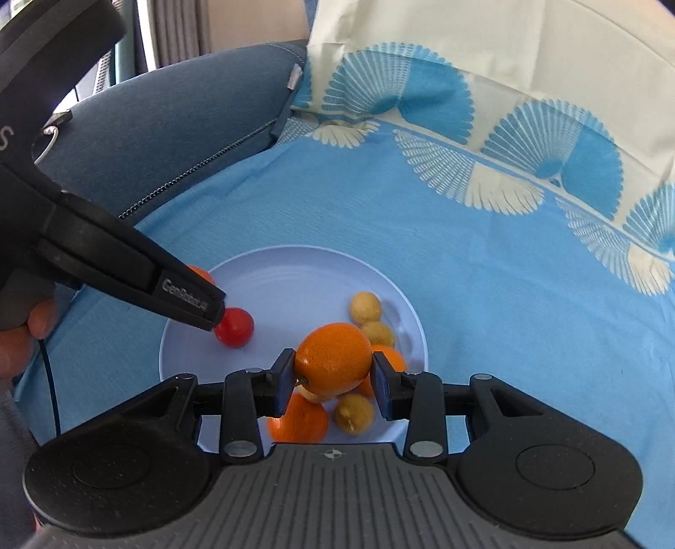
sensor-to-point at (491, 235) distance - 33.5 centimetres.
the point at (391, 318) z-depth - 24.3 centimetres.
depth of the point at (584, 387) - 20.9 centimetres.
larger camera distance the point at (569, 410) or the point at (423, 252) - The point at (423, 252).
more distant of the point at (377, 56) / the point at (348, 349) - The point at (377, 56).
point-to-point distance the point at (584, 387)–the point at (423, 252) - 21.3 centimetres.
